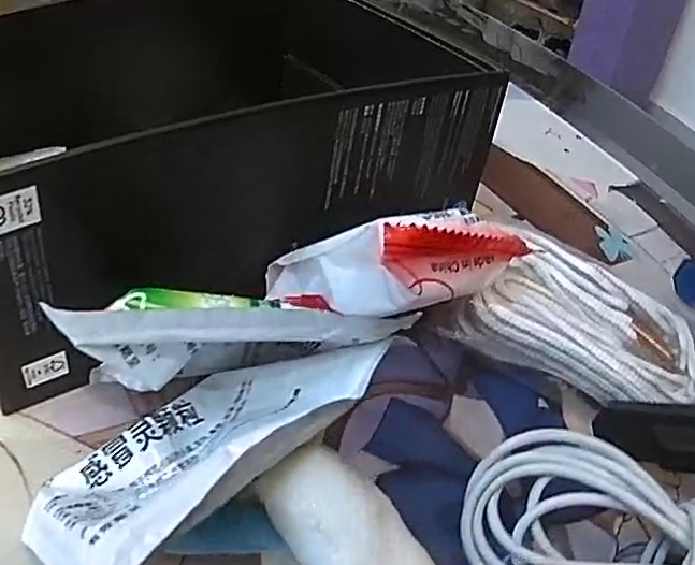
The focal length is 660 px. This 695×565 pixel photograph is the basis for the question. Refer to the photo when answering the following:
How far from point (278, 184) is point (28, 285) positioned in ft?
0.228

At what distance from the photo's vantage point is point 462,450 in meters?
0.182

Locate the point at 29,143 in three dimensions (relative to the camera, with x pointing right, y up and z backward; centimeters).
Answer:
(-11.9, 5.7, -23.0)

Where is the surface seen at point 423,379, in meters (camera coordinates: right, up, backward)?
(0.024, -0.029, -0.199)

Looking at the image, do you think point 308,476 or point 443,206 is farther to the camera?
point 443,206

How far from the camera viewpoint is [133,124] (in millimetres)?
259

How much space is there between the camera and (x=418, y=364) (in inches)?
8.01

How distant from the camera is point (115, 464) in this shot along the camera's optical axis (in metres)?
0.123

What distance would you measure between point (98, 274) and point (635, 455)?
15.8 centimetres

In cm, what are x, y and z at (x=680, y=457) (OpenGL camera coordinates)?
(9.3, -4.3, -16.0)

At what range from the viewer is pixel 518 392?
0.203 meters

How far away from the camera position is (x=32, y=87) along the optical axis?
0.219 meters

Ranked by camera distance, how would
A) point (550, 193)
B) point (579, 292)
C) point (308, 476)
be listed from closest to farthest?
point (308, 476) → point (579, 292) → point (550, 193)

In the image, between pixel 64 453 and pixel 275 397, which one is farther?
pixel 64 453

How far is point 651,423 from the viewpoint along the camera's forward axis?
0.566ft

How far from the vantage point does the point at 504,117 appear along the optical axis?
36.2 cm

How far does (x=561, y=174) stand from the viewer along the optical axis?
12.70 inches

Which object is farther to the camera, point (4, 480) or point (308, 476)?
point (4, 480)

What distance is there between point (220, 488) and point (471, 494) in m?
0.071

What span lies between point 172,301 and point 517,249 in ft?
0.337

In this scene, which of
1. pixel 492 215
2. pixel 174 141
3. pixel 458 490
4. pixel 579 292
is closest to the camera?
pixel 174 141

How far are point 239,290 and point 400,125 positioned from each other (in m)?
0.068

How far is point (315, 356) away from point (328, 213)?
0.231 ft
